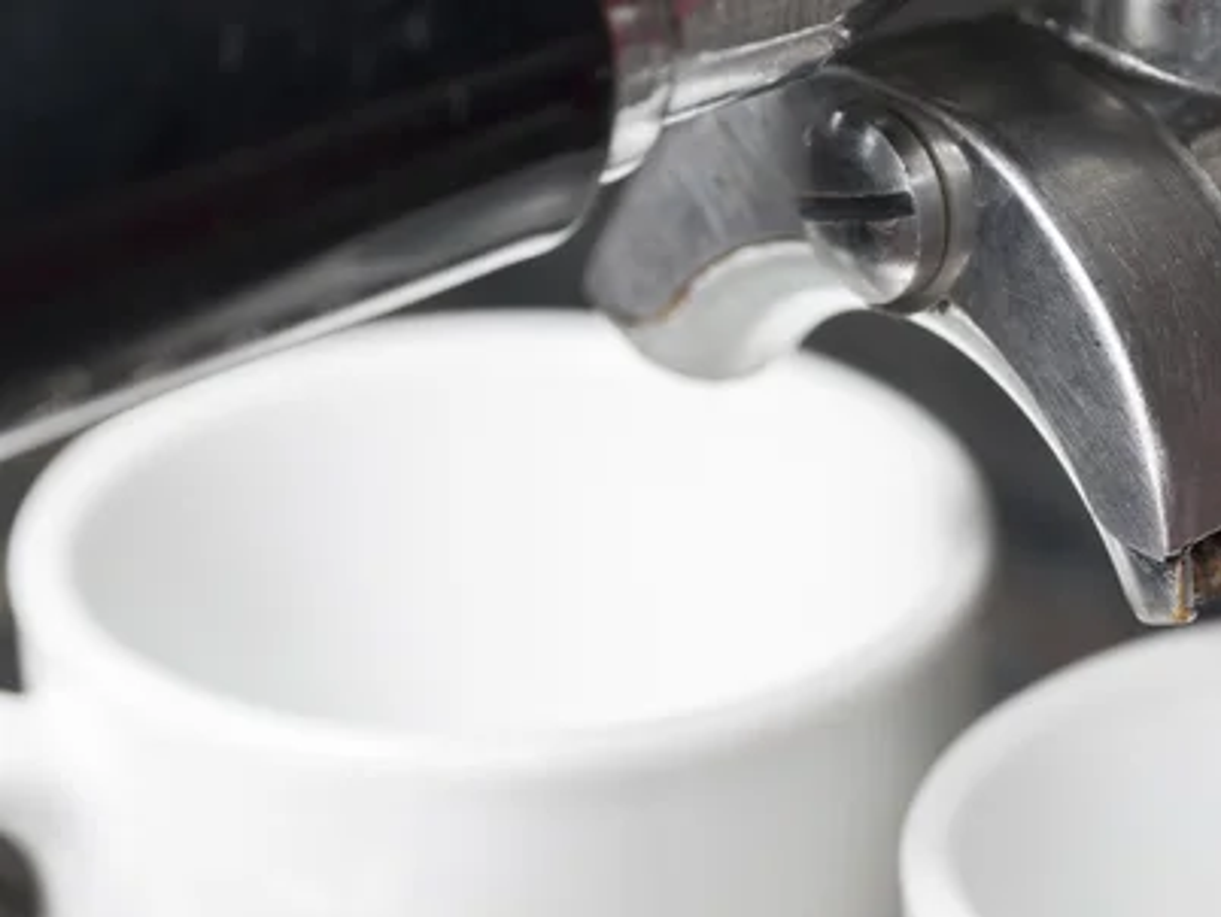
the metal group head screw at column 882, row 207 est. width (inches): 0.5
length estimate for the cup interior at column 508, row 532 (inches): 3.0
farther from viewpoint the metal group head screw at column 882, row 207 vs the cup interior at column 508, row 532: cup interior
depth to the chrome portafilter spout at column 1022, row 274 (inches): 9.0
